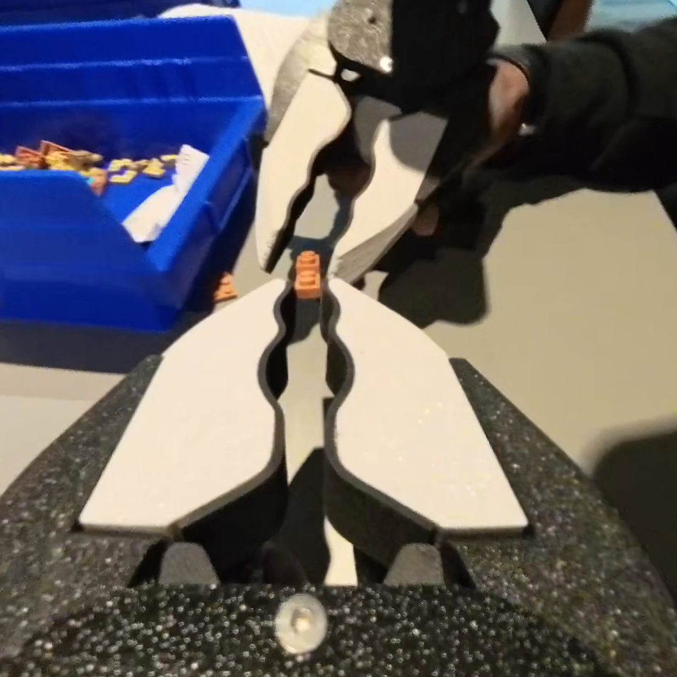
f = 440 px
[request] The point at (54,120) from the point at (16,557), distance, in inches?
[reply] 16.1
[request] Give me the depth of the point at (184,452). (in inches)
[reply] 2.8
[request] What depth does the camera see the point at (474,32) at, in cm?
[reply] 19.3
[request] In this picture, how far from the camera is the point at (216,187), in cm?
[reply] 24.7
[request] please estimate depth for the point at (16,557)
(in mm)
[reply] 57
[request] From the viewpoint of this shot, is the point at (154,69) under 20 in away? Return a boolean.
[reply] True
